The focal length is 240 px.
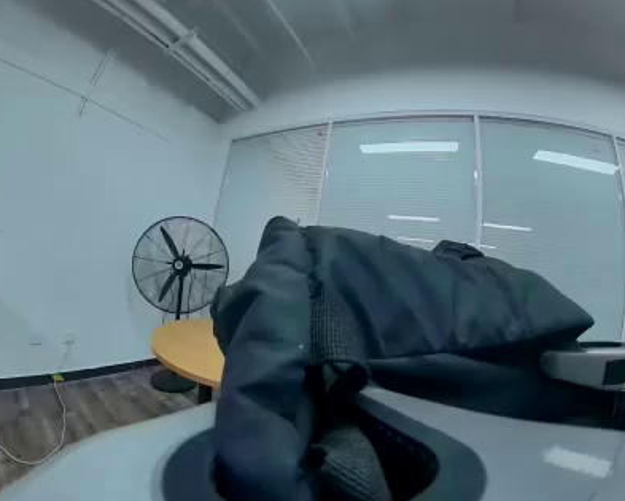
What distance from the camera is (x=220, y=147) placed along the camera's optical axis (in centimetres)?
236.5

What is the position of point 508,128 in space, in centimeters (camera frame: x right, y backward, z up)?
(132.9, -129.5, 86.7)

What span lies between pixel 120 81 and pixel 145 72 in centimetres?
27.3

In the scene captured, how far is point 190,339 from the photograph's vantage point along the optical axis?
99.5 cm

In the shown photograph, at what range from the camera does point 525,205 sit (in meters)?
1.197

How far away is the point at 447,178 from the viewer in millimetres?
1435

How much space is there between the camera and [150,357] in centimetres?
188.4

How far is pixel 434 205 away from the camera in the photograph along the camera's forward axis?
4.748ft

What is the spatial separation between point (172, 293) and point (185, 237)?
481 mm

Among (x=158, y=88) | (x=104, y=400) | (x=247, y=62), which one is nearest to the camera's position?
(x=104, y=400)

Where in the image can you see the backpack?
(388,309)

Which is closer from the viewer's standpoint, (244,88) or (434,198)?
(434,198)

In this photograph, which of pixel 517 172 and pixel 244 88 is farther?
pixel 244 88

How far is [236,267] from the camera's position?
2.036 metres

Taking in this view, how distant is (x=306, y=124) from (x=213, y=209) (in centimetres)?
116.5

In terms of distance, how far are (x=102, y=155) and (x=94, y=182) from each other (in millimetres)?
222

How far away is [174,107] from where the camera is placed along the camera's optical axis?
6.333ft

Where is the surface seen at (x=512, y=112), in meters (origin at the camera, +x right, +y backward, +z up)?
(1.384, -1.273, 0.996)

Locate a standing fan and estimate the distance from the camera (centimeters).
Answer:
(177, 267), 171.4 centimeters
